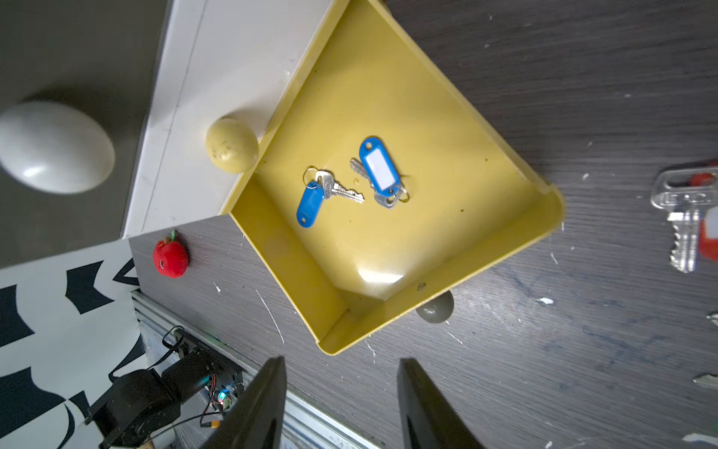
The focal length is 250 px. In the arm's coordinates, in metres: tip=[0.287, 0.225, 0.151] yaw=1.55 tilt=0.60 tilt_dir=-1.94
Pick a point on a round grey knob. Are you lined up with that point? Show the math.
Round grey knob: at (437, 309)
Spot straight below the gripper: (438, 252)
Error right in the picture ≈ 0.011 m
Error up in the picture ≈ -0.026 m
Picture right, in the arm's axes = (cos(yaw), sin(yaw)) = (cos(1.55), sin(1.55)) = (0.021, 1.000)
Picture up, in the arm's axes = (-sin(yaw), cos(yaw)) = (-1.000, 0.021)
Move = error right × picture right + error up × picture up = 0.011 × (0.021, 1.000) + (-0.026) × (-1.000, 0.021) = (0.026, 0.010) m
Goal = tip + move = (0.287, 0.225) + (0.026, 0.010) = (0.313, 0.235) m
Length of the move = √(0.026² + 0.010²) = 0.028 m
Lined up (within 0.02 m)? 0.028 ≥ 0.02, so no
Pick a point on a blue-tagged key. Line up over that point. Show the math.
Blue-tagged key: at (312, 197)
Spot straight below the gripper: (438, 252)
Error right in the picture ≈ -0.123 m
Error up in the picture ≈ 0.033 m
Picture right, in the arm's axes = (cos(yaw), sin(yaw)) = (cos(1.55), sin(1.55)) = (0.021, 1.000)
Picture up, in the arm's axes = (-sin(yaw), cos(yaw)) = (-1.000, 0.021)
Move = error right × picture right + error up × picture up = -0.123 × (0.021, 1.000) + 0.033 × (-1.000, 0.021) = (-0.036, -0.122) m
Goal = tip + move = (0.287, 0.225) + (-0.036, -0.122) = (0.251, 0.103) m
Length of the move = √((-0.036)² + (-0.122)²) = 0.127 m
Lined up already (within 0.02 m)? 0.127 ≥ 0.02, so no
